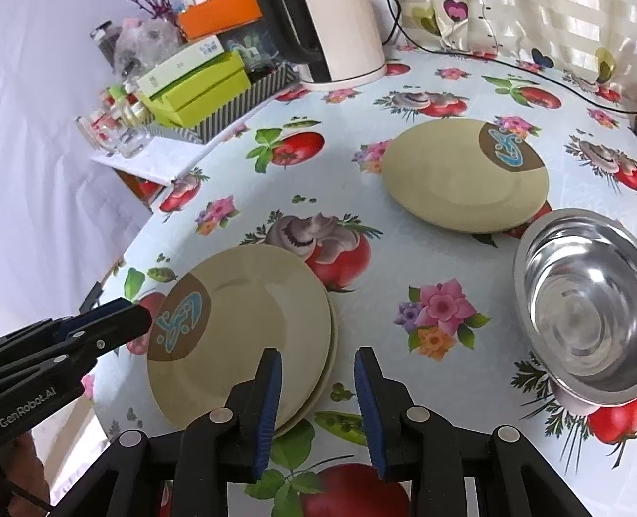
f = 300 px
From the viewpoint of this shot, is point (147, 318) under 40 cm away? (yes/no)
yes
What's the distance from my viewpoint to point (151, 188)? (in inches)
35.0
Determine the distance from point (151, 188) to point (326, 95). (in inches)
29.1
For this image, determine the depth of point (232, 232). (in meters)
0.288
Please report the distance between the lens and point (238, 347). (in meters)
0.206
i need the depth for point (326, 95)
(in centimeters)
41.2
